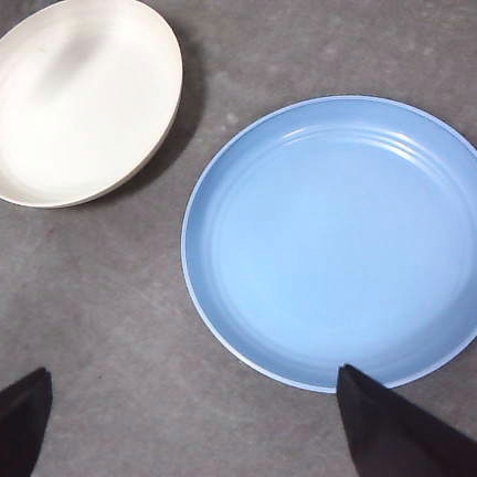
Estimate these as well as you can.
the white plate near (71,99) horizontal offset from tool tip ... 108 millimetres left.
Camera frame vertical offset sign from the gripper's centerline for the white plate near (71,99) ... Up.
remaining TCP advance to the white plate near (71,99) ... 355 millimetres.
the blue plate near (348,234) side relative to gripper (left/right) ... Right.
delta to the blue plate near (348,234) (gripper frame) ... 103 millimetres right, then 31 millimetres down, then 214 millimetres forward.
